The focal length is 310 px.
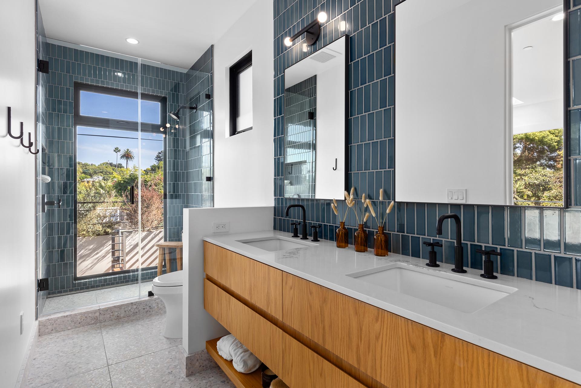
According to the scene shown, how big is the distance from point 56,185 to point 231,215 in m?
1.85

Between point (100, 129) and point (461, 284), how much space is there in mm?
3211

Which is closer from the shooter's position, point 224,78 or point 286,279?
point 286,279

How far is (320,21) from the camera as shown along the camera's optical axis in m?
1.86

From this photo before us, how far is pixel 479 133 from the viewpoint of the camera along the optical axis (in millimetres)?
1136

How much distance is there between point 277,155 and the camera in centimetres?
235

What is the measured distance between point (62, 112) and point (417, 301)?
333cm

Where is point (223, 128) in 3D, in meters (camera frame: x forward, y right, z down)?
(3.23, -0.71, -0.68)

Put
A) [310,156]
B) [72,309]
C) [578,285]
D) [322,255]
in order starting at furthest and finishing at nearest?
[72,309]
[310,156]
[322,255]
[578,285]

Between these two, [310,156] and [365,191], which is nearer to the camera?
[365,191]

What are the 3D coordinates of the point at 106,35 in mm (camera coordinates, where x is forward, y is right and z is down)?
(3168, -1891, -1627)

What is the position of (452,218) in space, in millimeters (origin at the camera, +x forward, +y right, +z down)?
(1210, 637, 97)

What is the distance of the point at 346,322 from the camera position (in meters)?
0.93

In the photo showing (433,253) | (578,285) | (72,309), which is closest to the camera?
(578,285)

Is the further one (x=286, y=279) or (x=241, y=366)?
(x=241, y=366)

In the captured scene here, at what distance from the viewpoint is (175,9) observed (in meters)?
2.74

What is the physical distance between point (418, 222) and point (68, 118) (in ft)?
10.2

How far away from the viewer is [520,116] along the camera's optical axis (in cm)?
103

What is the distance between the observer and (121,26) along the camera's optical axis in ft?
9.87

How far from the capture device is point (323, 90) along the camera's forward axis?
1888 mm

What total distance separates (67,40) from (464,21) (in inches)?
148

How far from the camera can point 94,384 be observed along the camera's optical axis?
1.86m

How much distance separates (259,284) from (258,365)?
681 millimetres
